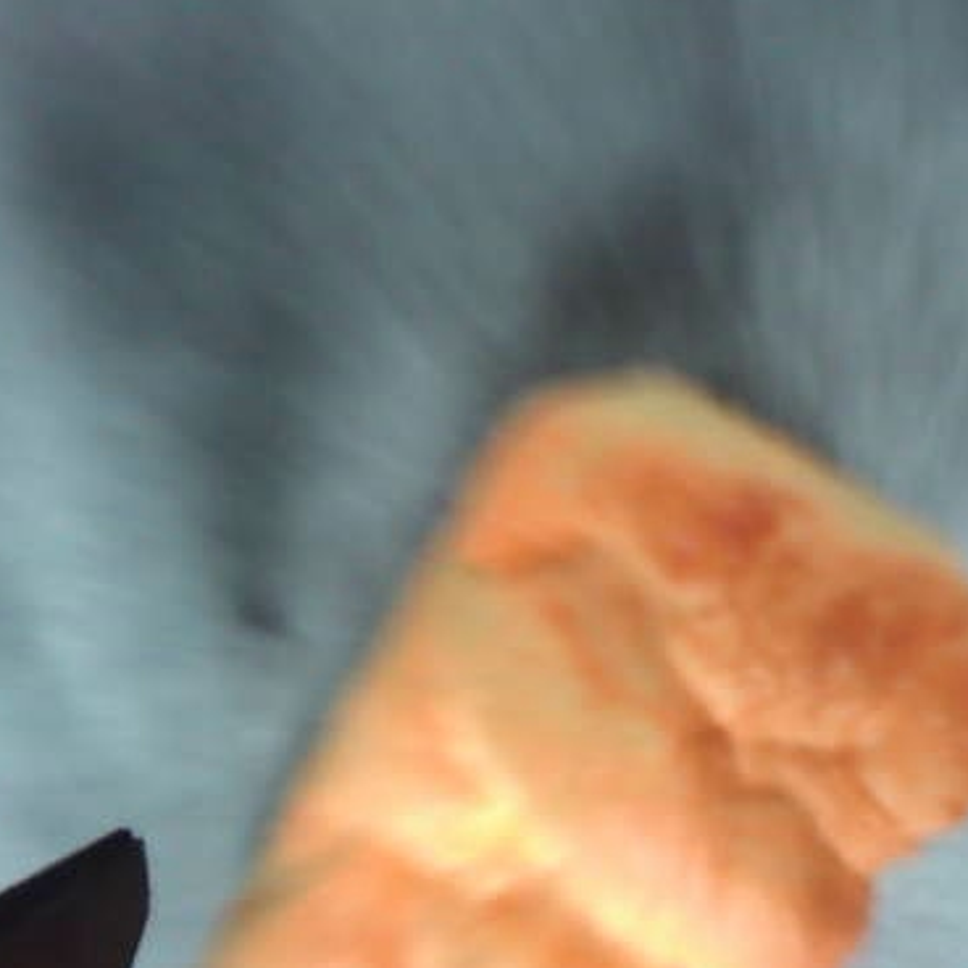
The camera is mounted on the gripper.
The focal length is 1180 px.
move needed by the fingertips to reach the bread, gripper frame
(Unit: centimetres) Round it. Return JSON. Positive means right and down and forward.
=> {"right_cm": 1, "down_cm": -2, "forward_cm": 0}
